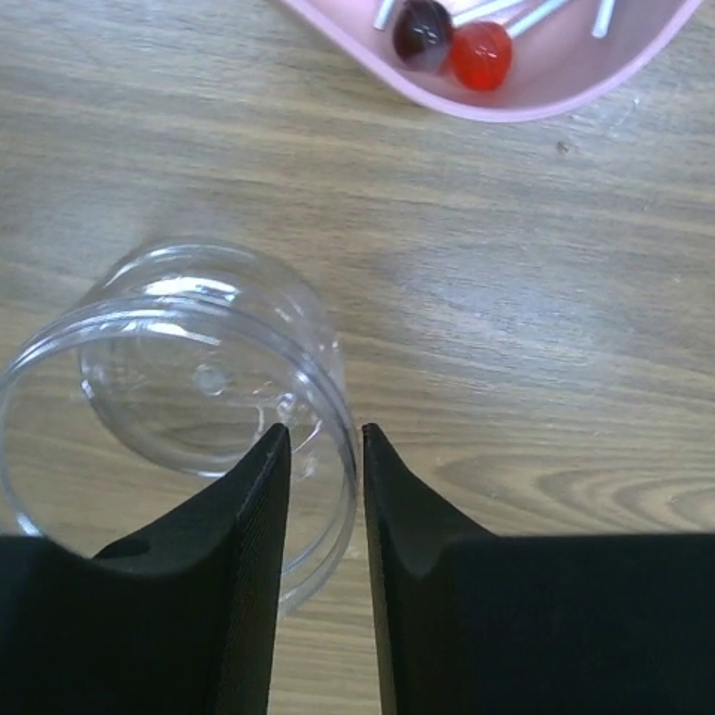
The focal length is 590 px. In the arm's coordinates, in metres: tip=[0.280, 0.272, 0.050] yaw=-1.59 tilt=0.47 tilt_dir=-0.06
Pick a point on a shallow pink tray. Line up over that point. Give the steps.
Shallow pink tray: at (563, 67)
Spot straight below the gripper: (325, 393)
Error right in the picture ≈ 0.055 m
Error up in the picture ≈ 0.085 m
Picture right, in the arm's axes = (cos(yaw), sin(yaw)) = (cos(-1.59), sin(-1.59)) = (-0.019, -1.000)
Picture up, in the arm's axes = (-sin(yaw), cos(yaw)) = (1.000, -0.019)
Move = error right * picture right + error up * picture up = 0.055 * (-0.019, -1.000) + 0.085 * (1.000, -0.019) = (0.084, -0.057) m
New position = tip + move = (0.280, 0.272) + (0.084, -0.057) = (0.364, 0.215) m
Distance to move = sqrt(0.084^2 + (-0.057)^2) = 0.102 m
Lined up before the move (within 0.02 m)? 0.102 >= 0.02, so no
